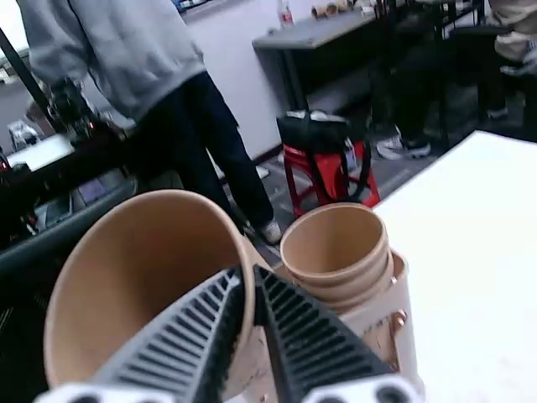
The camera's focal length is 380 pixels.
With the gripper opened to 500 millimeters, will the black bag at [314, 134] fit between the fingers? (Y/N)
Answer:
Y
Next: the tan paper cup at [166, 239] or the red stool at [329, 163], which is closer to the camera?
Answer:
the tan paper cup
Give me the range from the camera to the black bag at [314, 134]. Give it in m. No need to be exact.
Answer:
~1.48 meters
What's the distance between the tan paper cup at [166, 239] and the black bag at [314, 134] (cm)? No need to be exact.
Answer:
~136 centimeters
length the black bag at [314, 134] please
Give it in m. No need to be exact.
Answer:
~0.42 meters
